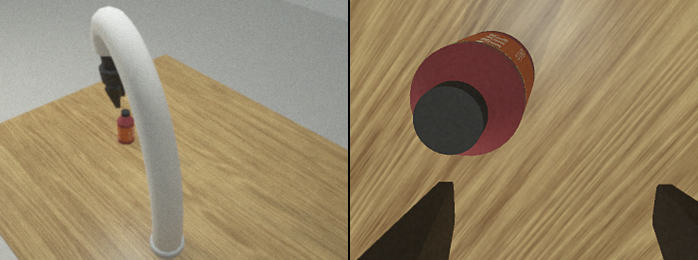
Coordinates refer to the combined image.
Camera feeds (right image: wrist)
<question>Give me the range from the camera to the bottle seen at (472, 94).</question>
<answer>Close to 7.4 inches.</answer>
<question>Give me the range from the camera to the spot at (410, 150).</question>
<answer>Close to 12.8 inches.</answer>
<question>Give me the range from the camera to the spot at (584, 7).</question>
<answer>Close to 11.3 inches.</answer>
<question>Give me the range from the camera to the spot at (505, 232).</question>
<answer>Close to 13.3 inches.</answer>
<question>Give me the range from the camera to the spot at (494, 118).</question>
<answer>Close to 8.1 inches.</answer>
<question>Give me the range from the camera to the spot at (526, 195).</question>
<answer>Close to 12.9 inches.</answer>
